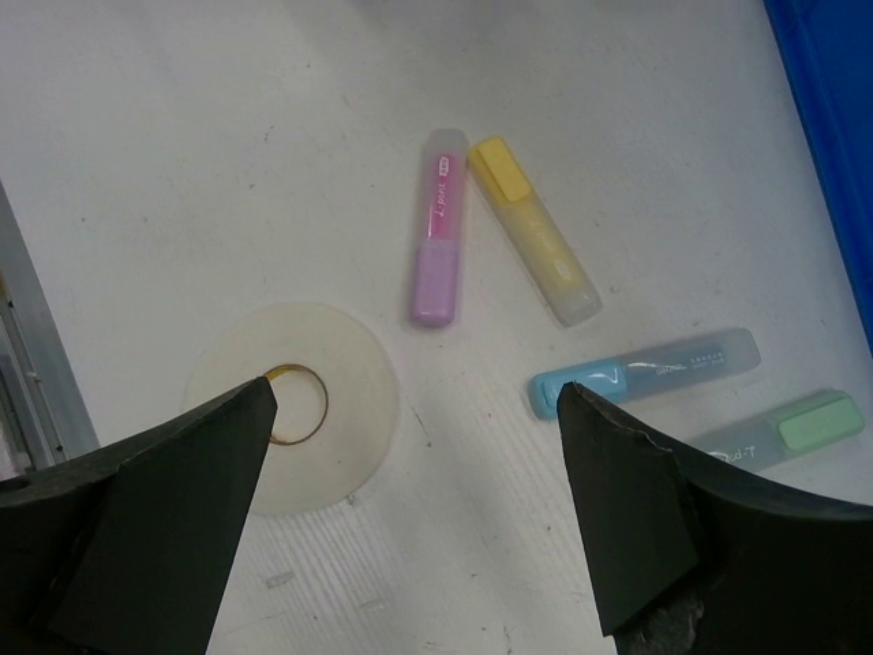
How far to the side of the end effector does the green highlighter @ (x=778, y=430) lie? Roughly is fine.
Right: 17 centimetres.
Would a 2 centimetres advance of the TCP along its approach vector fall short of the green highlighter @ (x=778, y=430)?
Yes.
